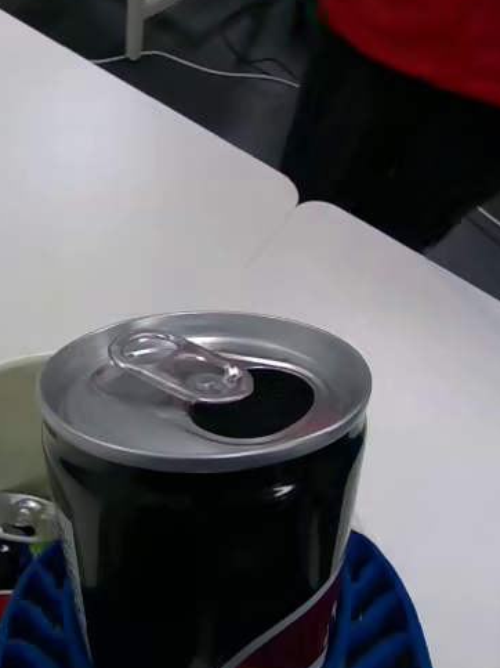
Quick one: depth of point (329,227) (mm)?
617 mm
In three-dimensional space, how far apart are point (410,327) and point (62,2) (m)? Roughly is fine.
1.83 m
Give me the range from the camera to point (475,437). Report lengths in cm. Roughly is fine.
51 cm
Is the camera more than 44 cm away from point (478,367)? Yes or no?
Yes
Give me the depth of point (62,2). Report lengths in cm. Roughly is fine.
180 cm
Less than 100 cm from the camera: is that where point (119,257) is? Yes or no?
Yes
